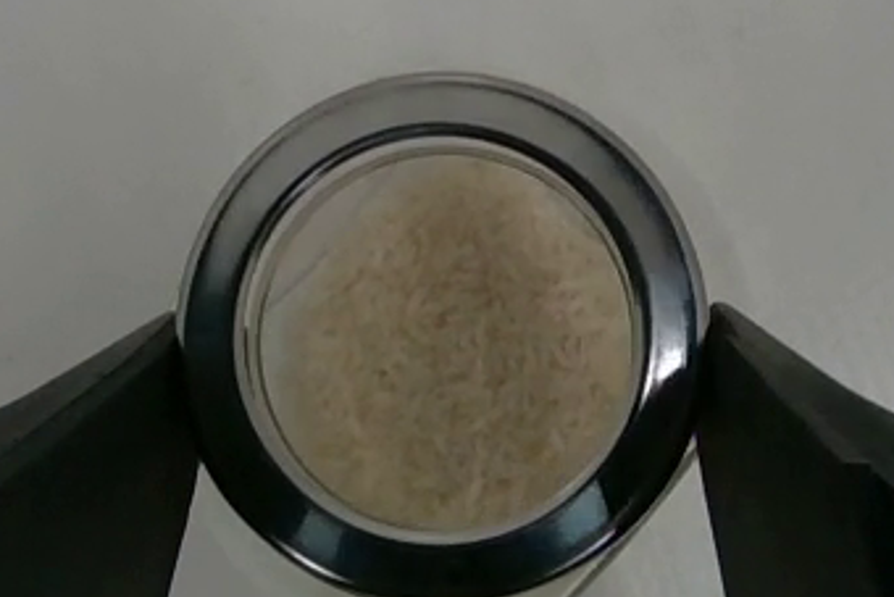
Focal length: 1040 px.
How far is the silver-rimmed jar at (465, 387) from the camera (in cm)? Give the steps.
True size: about 6.8 cm
Edges: (244, 166), (621, 544)
Size in the image = sqrt((621 - 244)^2 + (544 - 166)^2) = 534 px
Distance from the camera = focal length * true size / size in the image = 1040 * 6.8 / 534 = 13.2 cm
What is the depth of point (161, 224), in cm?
24.6
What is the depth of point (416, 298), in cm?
13.8
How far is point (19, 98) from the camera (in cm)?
25.6
